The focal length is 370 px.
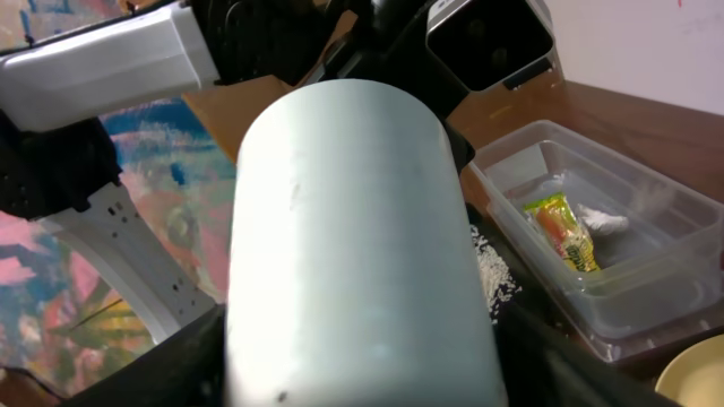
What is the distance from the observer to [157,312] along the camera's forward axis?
0.39 m

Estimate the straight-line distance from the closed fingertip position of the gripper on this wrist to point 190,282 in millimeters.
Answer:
392

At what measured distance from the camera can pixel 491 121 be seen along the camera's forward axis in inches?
35.44

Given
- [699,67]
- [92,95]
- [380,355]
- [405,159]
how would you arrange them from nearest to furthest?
[380,355] < [405,159] < [92,95] < [699,67]

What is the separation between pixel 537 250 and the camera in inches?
17.79

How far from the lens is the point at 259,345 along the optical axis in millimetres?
68

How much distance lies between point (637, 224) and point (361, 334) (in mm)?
493

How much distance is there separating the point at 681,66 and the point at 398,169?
2.282 feet

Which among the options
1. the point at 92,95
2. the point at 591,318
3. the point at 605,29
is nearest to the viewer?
the point at 92,95

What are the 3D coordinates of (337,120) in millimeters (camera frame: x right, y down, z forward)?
(-5, -20, 89)

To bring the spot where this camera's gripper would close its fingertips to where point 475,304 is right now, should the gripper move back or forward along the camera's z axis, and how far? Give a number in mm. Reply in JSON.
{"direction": "back", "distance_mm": 17}

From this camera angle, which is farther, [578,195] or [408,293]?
[578,195]

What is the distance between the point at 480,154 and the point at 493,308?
0.785 feet

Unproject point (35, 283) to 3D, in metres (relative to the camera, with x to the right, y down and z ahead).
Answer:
(-0.949, 0.240, 1.068)

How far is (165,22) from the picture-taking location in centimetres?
23.1

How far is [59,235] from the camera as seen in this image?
32.9cm

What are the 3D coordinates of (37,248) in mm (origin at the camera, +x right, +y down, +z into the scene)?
(-907, 132, 1029)

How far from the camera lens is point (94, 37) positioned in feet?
0.79

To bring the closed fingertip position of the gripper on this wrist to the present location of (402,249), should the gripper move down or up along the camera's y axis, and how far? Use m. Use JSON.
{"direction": "up", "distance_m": 0.025}

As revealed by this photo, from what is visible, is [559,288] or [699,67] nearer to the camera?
[559,288]

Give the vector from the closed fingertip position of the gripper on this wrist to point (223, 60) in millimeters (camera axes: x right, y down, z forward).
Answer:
(-88, -128, 145)

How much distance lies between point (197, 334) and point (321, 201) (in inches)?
1.60

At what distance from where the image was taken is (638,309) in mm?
336

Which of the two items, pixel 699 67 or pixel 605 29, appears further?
pixel 605 29

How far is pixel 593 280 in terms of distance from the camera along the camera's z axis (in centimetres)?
30.1

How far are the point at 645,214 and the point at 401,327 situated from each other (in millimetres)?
460

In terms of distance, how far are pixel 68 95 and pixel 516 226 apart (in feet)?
1.67
